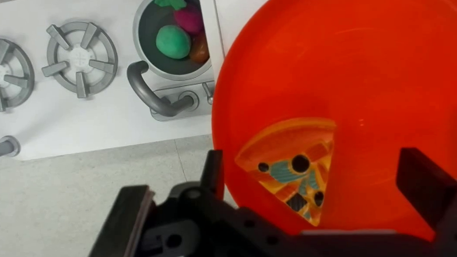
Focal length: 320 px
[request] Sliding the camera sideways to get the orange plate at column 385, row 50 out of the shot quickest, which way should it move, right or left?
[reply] left
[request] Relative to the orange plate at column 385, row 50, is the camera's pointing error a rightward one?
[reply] no
